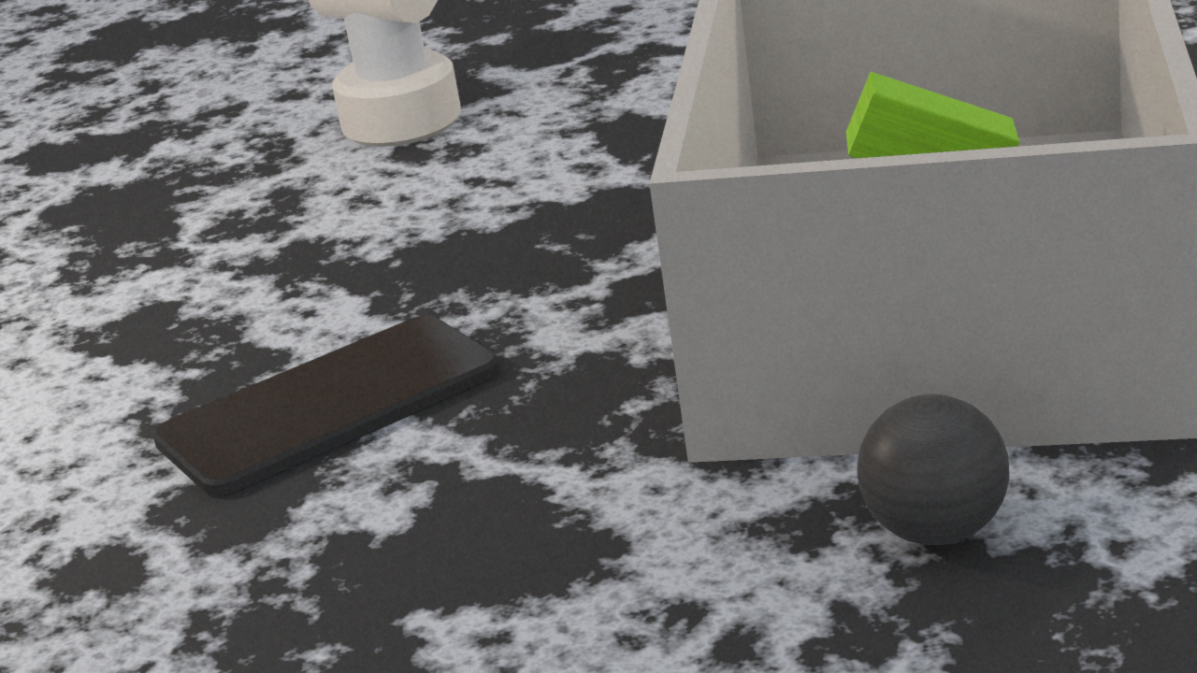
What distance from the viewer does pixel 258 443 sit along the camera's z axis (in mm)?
837

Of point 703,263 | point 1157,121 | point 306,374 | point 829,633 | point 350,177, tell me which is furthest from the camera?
point 350,177

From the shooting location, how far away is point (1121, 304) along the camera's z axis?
2.410 ft

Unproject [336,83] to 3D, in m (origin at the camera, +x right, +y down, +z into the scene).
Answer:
(-0.148, -0.143, 1.142)

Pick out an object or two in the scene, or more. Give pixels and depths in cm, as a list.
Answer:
- block (920,122): 77.5 cm

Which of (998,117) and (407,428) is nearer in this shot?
(998,117)

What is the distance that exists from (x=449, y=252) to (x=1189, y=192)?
1.321 ft

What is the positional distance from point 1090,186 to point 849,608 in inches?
6.78

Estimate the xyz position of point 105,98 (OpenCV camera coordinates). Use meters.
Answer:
(-0.312, -0.151, 1.278)

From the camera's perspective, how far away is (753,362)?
2.515 feet

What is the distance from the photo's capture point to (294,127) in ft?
3.885

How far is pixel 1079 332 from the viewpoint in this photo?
2.435 ft

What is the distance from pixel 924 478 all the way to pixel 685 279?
12.4 cm

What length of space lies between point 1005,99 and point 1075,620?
403mm

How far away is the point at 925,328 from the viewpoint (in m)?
0.750

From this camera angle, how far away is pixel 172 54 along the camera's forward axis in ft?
4.388

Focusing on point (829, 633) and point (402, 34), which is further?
point (402, 34)

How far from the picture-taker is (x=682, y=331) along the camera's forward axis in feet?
2.508
